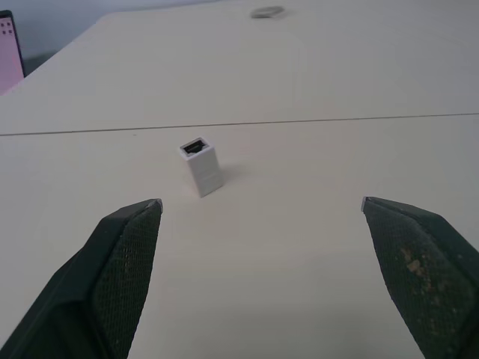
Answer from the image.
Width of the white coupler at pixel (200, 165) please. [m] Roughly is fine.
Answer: Approximately 0.02m
